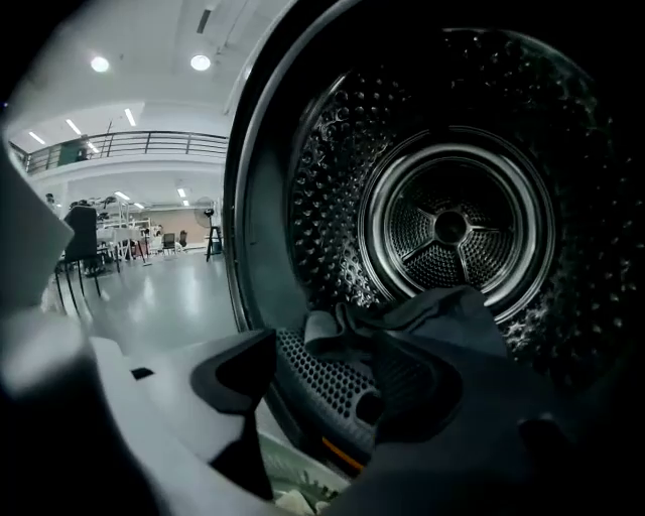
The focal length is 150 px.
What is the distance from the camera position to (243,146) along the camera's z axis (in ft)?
0.454

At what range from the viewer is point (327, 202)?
0.413 meters

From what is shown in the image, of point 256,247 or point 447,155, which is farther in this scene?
point 447,155

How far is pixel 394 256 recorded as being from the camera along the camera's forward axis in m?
0.493

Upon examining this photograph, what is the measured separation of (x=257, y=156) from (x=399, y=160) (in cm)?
45.3

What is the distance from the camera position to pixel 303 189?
342mm

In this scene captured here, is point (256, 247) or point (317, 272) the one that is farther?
point (317, 272)

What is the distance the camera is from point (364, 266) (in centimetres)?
52.0

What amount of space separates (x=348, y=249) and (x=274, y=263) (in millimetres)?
331

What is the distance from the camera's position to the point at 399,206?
45.9 cm

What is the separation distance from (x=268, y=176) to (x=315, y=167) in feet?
0.659

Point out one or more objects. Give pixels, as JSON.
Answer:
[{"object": "dark garment", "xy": [443, 316]}, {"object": "perforated lip", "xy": [324, 388]}]

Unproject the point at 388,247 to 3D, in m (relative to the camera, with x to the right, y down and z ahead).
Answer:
(0.234, -0.027, 0.504)

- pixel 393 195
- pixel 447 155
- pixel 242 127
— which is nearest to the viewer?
pixel 242 127

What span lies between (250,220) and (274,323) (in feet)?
0.423

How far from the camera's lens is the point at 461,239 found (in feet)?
1.100

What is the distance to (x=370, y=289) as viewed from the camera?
493 mm

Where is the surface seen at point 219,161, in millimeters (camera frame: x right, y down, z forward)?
(-2989, -2733, 3525)
